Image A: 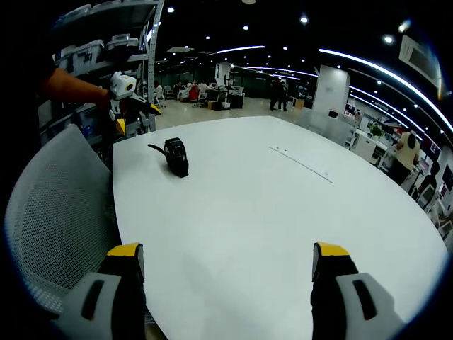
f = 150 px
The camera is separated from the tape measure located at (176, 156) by 14.2 inches.
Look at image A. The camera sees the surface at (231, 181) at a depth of 15.6 inches.
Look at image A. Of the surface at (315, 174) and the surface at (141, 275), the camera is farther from the surface at (315, 174).
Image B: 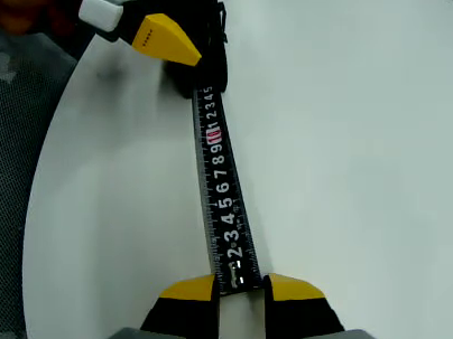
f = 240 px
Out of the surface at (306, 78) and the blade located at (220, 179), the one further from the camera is the surface at (306, 78).
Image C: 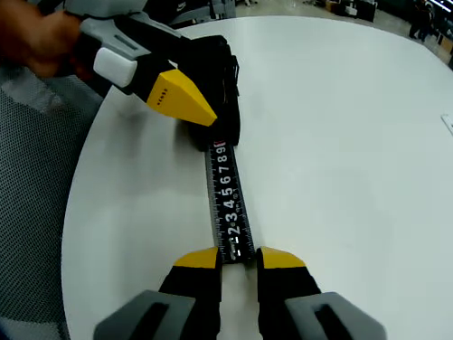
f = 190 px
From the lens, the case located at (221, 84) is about 5.2 inches away.
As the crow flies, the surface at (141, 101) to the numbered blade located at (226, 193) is 7.5 inches.
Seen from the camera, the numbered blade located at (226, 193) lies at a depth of 5.6 inches.
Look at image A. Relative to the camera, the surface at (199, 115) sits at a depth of 151.7 inches.
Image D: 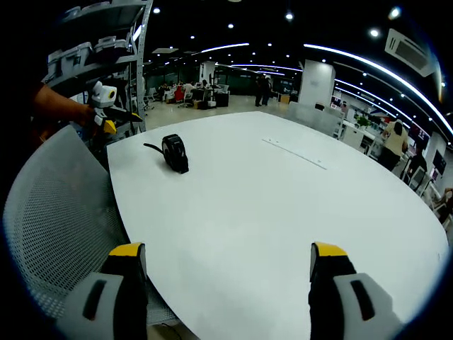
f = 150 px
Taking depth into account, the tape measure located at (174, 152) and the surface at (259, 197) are 9.4 inches apart.
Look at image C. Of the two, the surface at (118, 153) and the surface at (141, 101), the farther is the surface at (141, 101).
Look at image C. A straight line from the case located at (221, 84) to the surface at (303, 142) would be 3.7 inches long.
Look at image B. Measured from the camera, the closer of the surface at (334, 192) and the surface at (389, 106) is the surface at (334, 192).
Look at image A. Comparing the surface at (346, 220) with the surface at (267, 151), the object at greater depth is the surface at (267, 151).
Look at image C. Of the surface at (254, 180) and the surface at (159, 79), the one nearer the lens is the surface at (159, 79).
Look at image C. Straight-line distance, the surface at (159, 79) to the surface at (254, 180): 4.2 inches.
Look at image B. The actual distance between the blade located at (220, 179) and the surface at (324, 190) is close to 2.7 inches.
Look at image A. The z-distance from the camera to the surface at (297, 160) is 21.1 inches.
